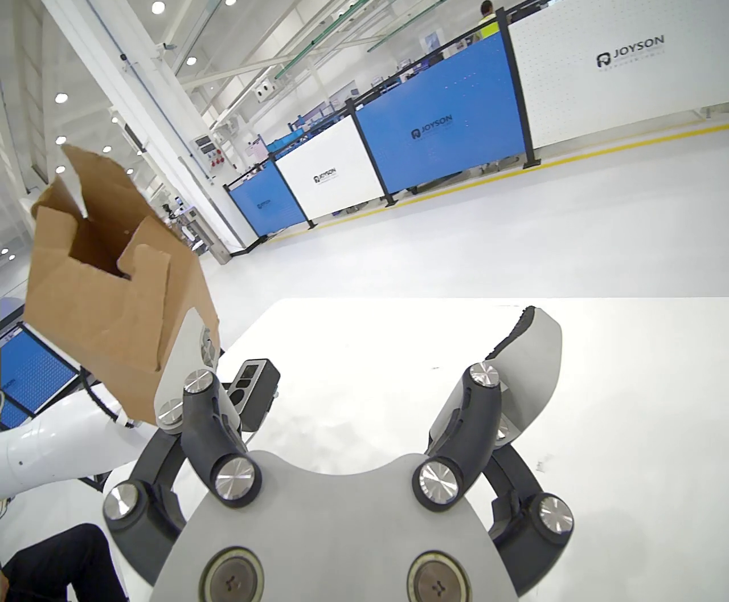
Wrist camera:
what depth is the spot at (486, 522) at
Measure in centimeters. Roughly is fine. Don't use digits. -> twenty-two centimetres
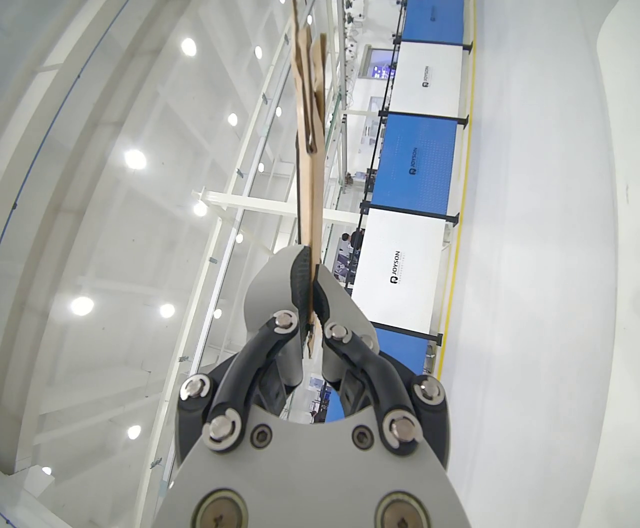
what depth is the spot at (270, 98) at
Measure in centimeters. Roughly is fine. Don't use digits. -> four hundred seventy-eight centimetres
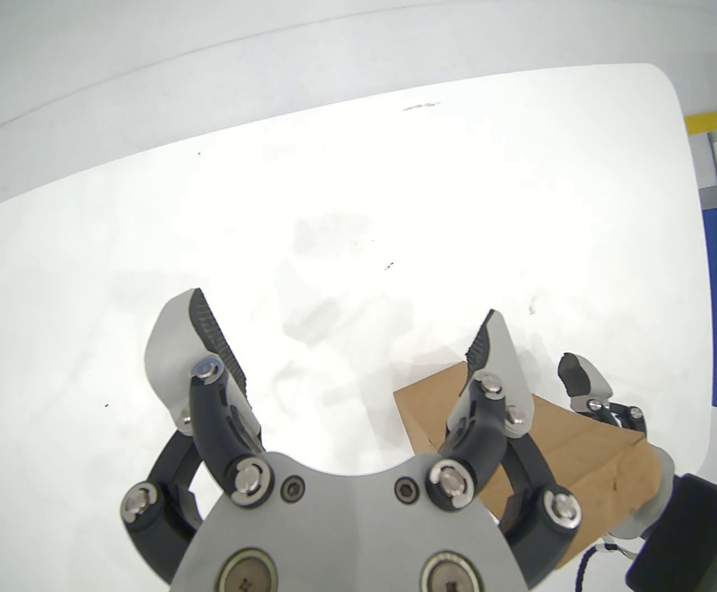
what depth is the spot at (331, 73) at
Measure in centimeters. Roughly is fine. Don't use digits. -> twenty-four centimetres
